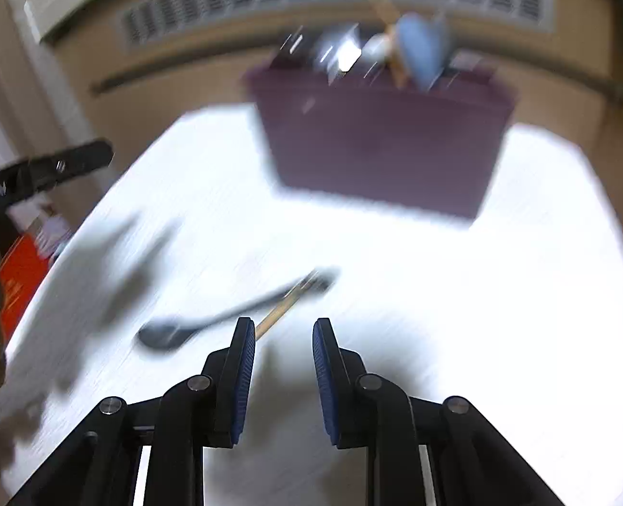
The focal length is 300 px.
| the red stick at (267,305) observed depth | Not visible. |
| estimated depth of the wooden stick at (285,307) | 17.9cm. |
| measured depth of the spot at pixel (131,246) | 23.0cm. |
